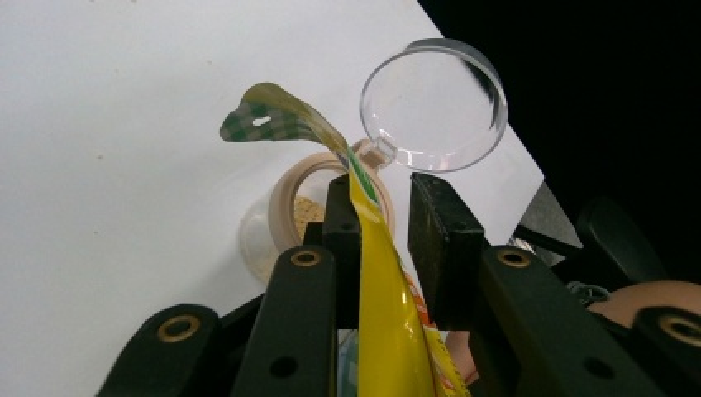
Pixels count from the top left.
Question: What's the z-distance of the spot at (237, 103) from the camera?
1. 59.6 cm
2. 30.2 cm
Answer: 2

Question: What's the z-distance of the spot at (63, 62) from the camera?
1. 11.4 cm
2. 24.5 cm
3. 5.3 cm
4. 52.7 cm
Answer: 2

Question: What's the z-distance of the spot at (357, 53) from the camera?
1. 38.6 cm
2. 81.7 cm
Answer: 1

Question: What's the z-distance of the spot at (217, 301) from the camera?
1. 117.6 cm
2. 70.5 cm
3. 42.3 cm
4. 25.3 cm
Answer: 4

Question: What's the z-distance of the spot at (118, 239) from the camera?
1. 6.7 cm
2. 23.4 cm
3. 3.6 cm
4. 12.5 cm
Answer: 2

